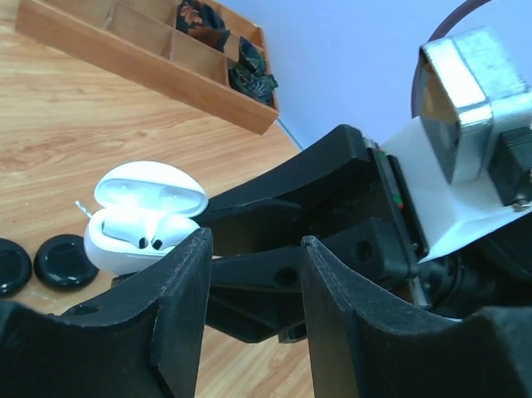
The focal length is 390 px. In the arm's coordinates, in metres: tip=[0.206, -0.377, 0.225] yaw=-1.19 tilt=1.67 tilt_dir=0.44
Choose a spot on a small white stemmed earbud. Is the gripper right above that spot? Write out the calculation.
Small white stemmed earbud: at (176, 228)
Spot straight below the gripper: (230, 265)
Offset right in the image ≈ -0.024 m
Offset up in the image ≈ 0.014 m
Image right, in the arm's axes = (cos(yaw), sin(yaw)) = (cos(-1.19), sin(-1.19)) = (0.372, -0.928)
Image up, in the arm's axes = (-sin(yaw), cos(yaw)) = (0.928, 0.372)
Move = offset right × image right + offset up × image up = -0.024 × (0.372, -0.928) + 0.014 × (0.928, 0.372) = (0.004, 0.027) m
Target = tip + move = (0.206, -0.377) + (0.004, 0.027) = (0.210, -0.350) m
Length of the move = √(0.004² + 0.027²) = 0.027 m
Lined up (within 0.02 m)? 0.027 ≥ 0.02, so no
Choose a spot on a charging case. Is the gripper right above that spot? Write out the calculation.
Charging case: at (156, 190)
Spot straight below the gripper: (230, 265)
Offset right in the image ≈ -0.038 m
Offset up in the image ≈ 0.021 m
Image right, in the arm's axes = (cos(yaw), sin(yaw)) = (cos(-1.19), sin(-1.19)) = (0.372, -0.928)
Image up, in the arm's axes = (-sin(yaw), cos(yaw)) = (0.928, 0.372)
Move = offset right × image right + offset up × image up = -0.038 × (0.372, -0.928) + 0.021 × (0.928, 0.372) = (0.005, 0.043) m
Target = tip + move = (0.206, -0.377) + (0.005, 0.043) = (0.211, -0.334) m
Length of the move = √(0.005² + 0.043²) = 0.043 m
Lined up (within 0.02 m)? 0.043 ≥ 0.02, so no
